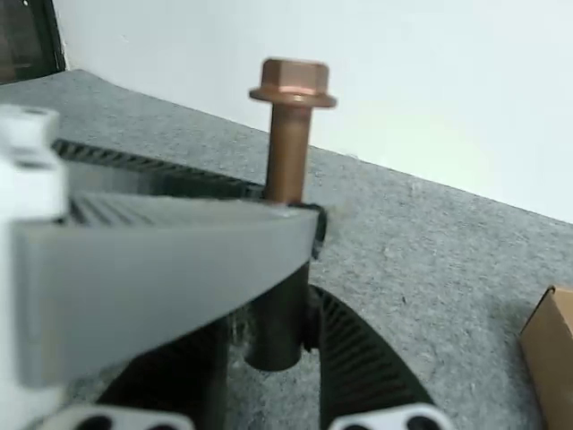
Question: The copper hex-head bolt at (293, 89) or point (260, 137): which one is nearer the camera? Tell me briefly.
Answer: The copper hex-head bolt at (293, 89), by the look of it.

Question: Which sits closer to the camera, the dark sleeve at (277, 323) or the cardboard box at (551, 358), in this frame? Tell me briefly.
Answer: The closer one is the dark sleeve.

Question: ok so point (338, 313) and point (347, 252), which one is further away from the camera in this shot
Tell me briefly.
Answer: Point (347, 252) sits farther back.

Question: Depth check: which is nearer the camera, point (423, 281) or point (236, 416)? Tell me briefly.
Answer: Should be point (236, 416).

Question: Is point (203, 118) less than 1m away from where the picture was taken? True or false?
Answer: True.

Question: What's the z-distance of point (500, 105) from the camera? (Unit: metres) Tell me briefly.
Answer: It's about 0.392m away.

